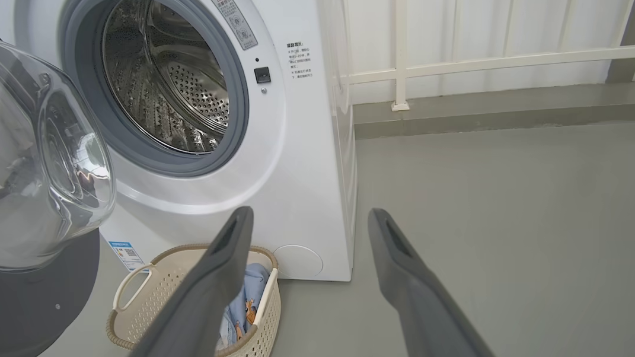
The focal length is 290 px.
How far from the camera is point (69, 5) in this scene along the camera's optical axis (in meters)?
0.390

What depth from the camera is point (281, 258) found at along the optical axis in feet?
1.980

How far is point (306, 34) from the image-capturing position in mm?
362

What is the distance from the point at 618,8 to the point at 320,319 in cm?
138.0

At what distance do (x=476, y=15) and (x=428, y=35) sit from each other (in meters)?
0.169

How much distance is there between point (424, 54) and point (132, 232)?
1.137 metres

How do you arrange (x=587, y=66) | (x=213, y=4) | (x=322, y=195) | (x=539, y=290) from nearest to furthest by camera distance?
(x=213, y=4) < (x=322, y=195) < (x=539, y=290) < (x=587, y=66)

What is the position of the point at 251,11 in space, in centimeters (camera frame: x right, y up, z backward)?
(-8.6, 21.7, -36.8)

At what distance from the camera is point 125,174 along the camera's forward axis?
56.0 centimetres

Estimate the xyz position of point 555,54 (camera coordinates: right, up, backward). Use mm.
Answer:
(844, 441, -1046)

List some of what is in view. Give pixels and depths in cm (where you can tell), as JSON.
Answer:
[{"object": "low kerb", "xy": [515, 108], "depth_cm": 109.1}, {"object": "white railing", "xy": [486, 62], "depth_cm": 107.6}, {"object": "basket", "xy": [160, 305]}]

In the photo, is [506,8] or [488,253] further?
[506,8]

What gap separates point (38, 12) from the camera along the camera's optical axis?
1.311 ft

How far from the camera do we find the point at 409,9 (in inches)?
41.67

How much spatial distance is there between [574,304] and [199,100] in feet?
3.058

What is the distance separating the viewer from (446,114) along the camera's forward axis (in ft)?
3.748

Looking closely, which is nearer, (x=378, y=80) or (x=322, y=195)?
(x=322, y=195)

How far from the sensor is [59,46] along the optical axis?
0.429 meters
